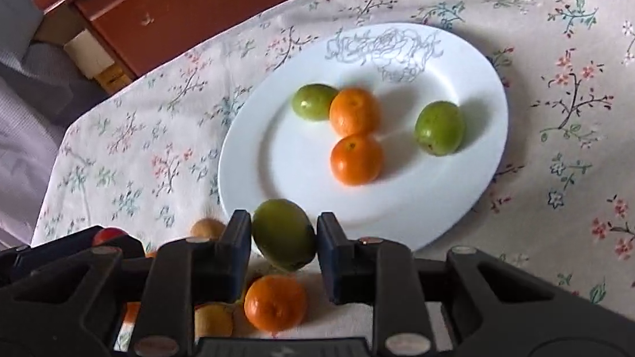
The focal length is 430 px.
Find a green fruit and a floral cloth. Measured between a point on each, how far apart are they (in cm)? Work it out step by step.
Green fruit: at (282, 231), depth ≈ 13.4 cm
Floral cloth: at (614, 194), depth ≈ 17.3 cm
Gap across the image ≈ 17.5 cm
Depth gap = 17.3 − 13.4 = 3.9 cm
Straight-line distance = √(gap across the image² + depth gap²) = √(17.5² + 3.9²) = 17.9 cm
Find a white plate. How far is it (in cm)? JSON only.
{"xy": [273, 155], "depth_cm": 30.8}
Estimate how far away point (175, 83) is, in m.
0.451
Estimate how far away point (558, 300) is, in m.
0.060
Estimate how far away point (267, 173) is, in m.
0.299
